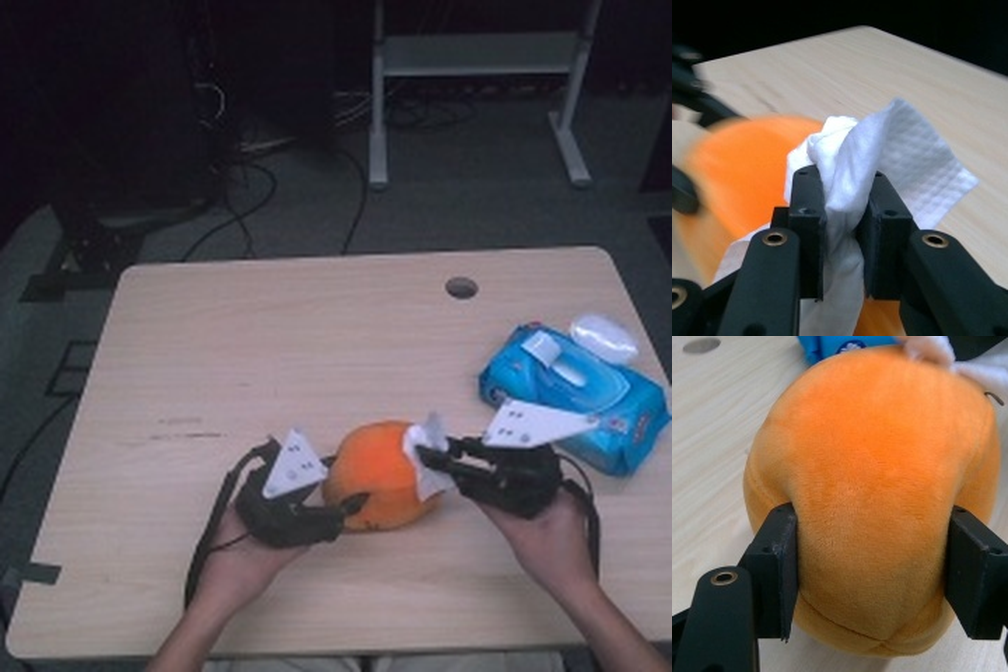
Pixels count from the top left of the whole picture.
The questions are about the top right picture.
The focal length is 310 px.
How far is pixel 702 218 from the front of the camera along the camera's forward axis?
0.442 feet

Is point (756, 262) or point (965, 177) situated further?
point (965, 177)

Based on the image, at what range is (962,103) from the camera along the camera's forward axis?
0.419 m

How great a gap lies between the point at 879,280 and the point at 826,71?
0.429 meters

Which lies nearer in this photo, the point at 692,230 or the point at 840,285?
the point at 840,285

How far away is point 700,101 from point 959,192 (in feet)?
0.472

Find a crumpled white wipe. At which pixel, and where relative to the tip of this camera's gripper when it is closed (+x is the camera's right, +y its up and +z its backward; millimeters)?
[872,153], offset (13, 11, 26)

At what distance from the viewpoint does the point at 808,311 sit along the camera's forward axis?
3.35 inches

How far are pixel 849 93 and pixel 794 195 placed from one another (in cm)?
35.9

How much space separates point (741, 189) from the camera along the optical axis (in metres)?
0.113

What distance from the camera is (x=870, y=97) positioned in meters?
0.416

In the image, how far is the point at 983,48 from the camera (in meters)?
1.513

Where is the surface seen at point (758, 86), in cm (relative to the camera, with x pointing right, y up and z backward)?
(-11.7, 11.6, -42.1)

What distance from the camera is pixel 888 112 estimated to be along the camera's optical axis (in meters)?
0.089

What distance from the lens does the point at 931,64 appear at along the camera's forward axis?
1.671 ft

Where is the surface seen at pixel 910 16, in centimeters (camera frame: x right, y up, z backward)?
(28.7, 62.6, -128.8)

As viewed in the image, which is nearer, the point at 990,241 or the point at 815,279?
the point at 815,279

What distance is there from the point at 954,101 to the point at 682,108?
1.160 ft
